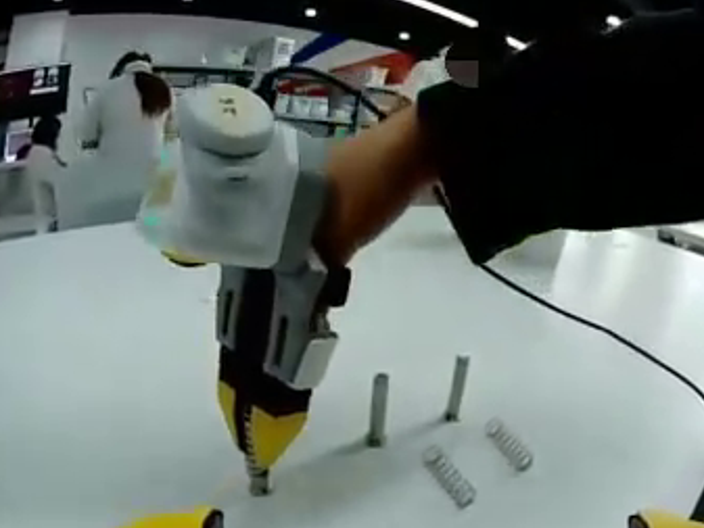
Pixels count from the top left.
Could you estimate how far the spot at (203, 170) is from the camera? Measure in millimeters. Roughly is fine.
160
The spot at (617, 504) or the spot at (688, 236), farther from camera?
spot at (688, 236)
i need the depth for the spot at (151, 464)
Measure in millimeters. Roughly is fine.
272
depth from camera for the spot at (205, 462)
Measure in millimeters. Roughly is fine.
282
